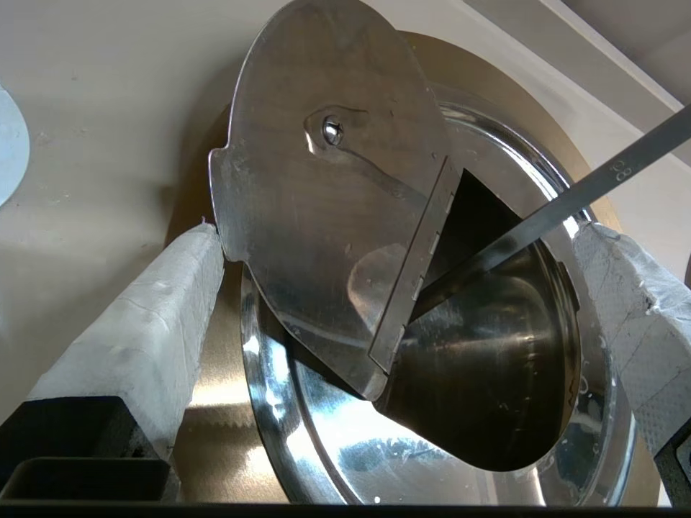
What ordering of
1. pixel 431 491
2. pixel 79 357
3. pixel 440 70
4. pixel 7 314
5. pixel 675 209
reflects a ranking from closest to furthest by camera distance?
1. pixel 79 357
2. pixel 7 314
3. pixel 431 491
4. pixel 440 70
5. pixel 675 209

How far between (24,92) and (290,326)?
0.110m

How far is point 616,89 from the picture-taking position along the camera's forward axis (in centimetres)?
33.6

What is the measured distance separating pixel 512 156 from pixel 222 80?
16.7 centimetres

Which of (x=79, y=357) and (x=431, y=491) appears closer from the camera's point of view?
(x=79, y=357)

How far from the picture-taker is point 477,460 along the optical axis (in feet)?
0.657

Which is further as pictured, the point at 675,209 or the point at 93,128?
the point at 675,209

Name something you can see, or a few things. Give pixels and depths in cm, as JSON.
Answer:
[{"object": "stainless lid", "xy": [330, 238], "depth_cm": 17.9}]

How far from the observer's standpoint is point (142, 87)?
16.7 centimetres

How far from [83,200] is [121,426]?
95 mm

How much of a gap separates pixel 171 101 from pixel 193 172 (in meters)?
0.029

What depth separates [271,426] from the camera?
0.508 feet

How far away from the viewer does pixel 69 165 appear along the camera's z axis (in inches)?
5.81

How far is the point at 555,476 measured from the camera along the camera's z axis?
0.721 ft

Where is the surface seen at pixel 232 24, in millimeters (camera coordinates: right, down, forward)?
(-47, -97, 195)

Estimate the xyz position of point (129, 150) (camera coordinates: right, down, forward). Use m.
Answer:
(-0.072, -0.037, 0.159)

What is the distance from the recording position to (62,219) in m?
0.142

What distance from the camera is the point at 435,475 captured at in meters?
0.185
